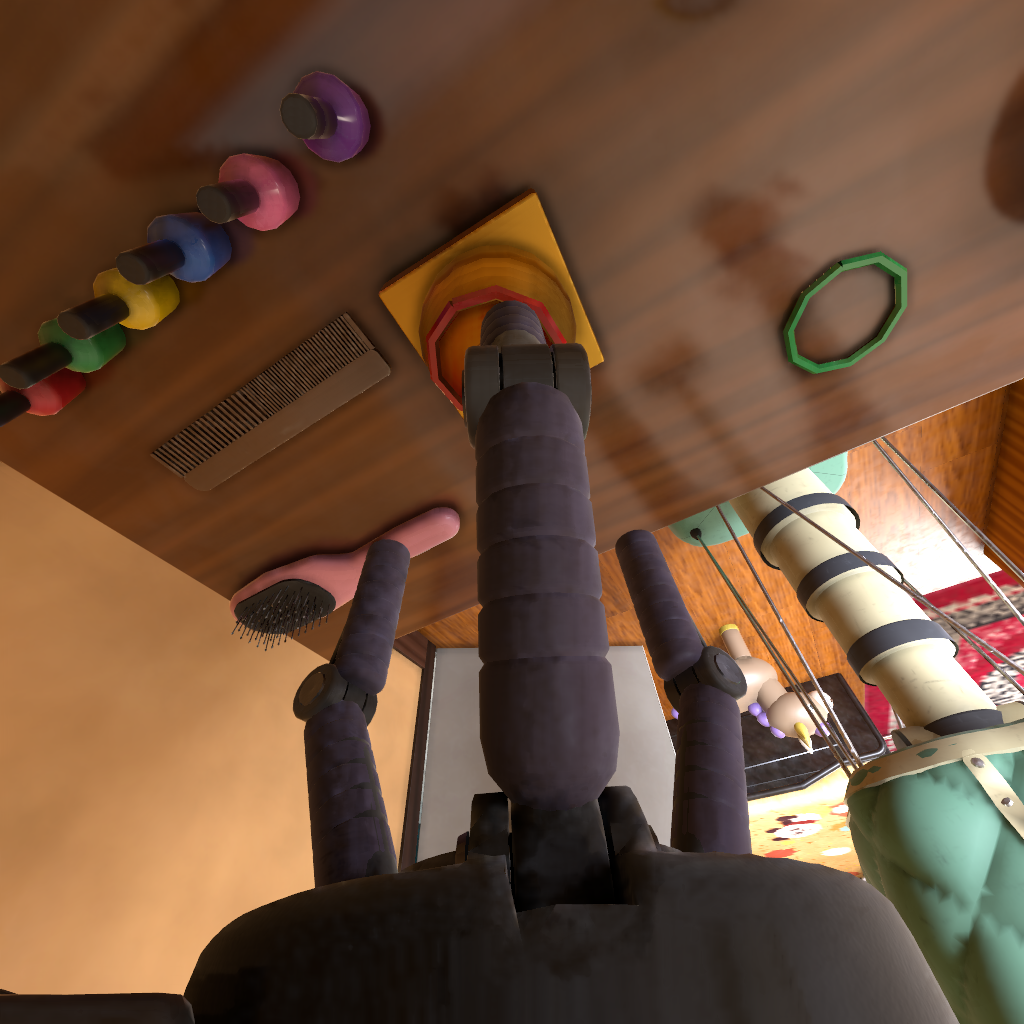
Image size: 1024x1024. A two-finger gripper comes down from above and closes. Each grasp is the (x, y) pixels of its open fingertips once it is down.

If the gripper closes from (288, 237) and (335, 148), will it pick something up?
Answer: No

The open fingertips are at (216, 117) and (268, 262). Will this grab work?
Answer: Yes

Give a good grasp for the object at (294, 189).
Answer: [[226, 144], [272, 240]]

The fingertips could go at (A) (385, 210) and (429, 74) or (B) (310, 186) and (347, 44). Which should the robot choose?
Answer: B

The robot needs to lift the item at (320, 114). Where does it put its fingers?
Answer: [[317, 54], [336, 172]]

